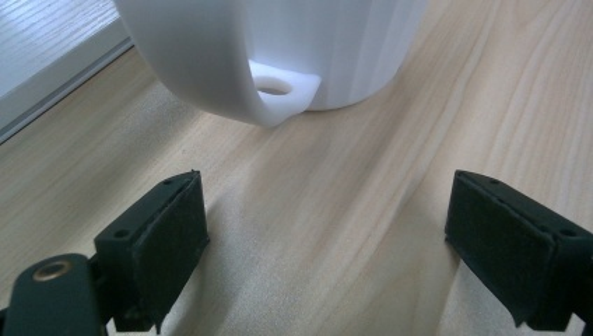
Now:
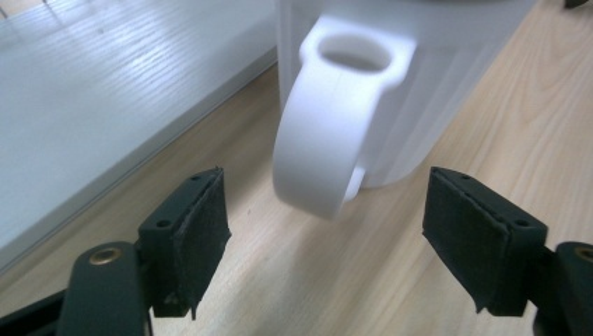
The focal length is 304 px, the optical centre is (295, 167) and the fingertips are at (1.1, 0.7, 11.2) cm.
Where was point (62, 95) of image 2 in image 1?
out of view
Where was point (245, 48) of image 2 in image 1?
out of view
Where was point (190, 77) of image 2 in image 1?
[88, 5]
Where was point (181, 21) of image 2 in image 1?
out of view
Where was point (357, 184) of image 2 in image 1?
[306, 95]
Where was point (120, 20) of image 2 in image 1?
out of view
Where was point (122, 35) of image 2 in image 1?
out of view
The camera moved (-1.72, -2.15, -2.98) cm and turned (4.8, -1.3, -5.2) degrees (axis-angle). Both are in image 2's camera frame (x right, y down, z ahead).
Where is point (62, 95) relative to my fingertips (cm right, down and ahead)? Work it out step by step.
Match in image 1: out of view, so can't triangulate
Depth by eye ≈ 16.2 cm
Right of the camera ≈ -12.6 cm
Down from the camera ≈ -3.9 cm
From the fingertips = (right, down, depth) - fingertips = (-12.6, -3.9, 16.2) - (1.1, 0.7, 11.2) = (-13.7, -4.6, 5.0) cm
Would the fingertips close on that exact spot? no
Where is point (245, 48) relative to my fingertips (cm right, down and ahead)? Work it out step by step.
Match in image 1: out of view, so can't triangulate
Depth by eye ≈ 19.0 cm
Right of the camera = (x - centre x) × depth / focal length = (245 - 295) × 19.0 / 304 = -3.1 cm
Down from the camera = (y - centre y) × depth / focal length = (48 - 167) × 19.0 / 304 = -7.4 cm
From the fingertips = (right, down, depth) - fingertips = (-3.1, -7.4, 19.0) - (1.1, 0.7, 11.2) = (-4.2, -8.1, 7.8) cm
Would the fingertips close on that exact spot? no
